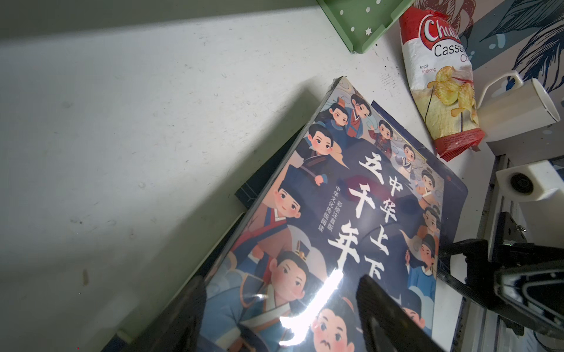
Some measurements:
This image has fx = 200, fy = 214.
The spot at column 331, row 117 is 4cm above the table.
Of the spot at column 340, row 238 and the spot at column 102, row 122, the spot at column 340, row 238 is higher.
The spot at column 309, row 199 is 4cm above the table.
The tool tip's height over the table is 7cm.
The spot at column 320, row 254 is 4cm above the table.
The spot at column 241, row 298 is 4cm above the table.
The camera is 16cm above the table.
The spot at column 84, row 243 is 0cm above the table.
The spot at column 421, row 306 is 5cm above the table.
